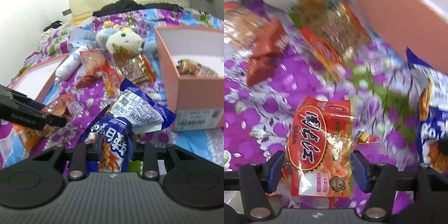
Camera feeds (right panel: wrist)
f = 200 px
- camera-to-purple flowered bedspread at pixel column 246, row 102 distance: 24 centimeters
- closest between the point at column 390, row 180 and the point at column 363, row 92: The point at column 390, row 180
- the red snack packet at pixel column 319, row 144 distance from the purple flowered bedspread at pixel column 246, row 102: 14 centimeters
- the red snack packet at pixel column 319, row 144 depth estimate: 15 centimeters
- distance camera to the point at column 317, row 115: 16 centimeters
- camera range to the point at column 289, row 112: 24 centimeters
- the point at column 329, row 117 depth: 16 centimeters
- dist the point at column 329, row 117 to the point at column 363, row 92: 11 centimeters
